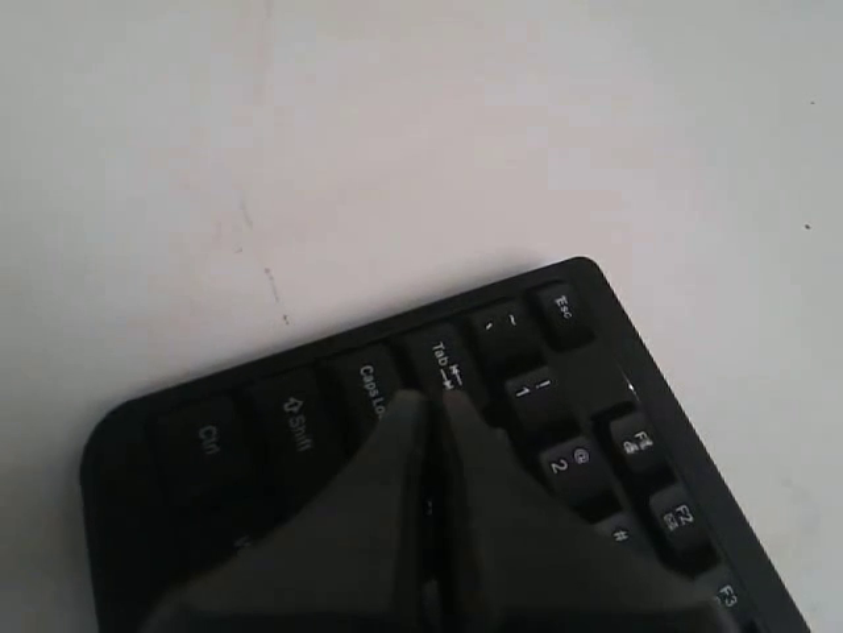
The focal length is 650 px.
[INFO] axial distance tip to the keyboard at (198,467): 16 mm
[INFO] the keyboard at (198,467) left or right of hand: Left
